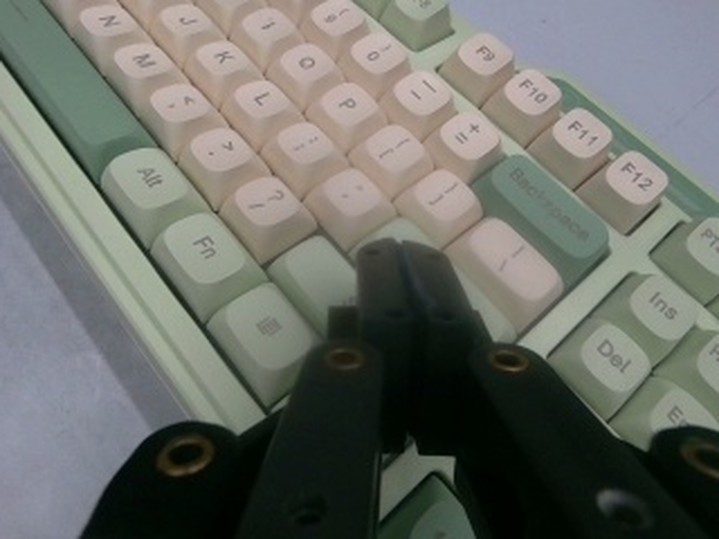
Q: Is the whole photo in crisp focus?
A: No, the image is rather soft and slightly blurry.
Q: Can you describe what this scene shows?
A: A black gripper with brass-coloured pivots reaches over a keyboard with cream and green keys. The keyboard has a pale green case and rests on a plain greyish surface.
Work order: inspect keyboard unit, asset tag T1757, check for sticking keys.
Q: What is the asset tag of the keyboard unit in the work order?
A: The asset tag is T1757.
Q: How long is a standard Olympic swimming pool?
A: A standard Olympic swimming pool is 50 metres long.
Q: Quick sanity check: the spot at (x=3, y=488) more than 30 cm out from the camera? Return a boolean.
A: False
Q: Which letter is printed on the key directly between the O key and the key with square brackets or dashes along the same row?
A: P
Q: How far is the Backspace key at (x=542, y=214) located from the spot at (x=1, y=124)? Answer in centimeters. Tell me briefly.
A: Around 14.2 cm.
